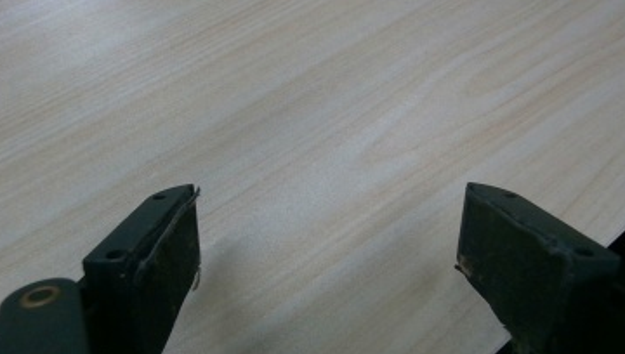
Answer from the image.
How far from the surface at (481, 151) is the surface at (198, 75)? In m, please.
roughly 0.108 metres
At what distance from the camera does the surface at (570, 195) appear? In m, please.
roughly 0.128 metres
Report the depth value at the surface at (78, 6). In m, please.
roughly 0.157 metres
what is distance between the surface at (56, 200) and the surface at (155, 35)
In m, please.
roughly 0.075 metres
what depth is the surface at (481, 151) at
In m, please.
roughly 0.134 metres
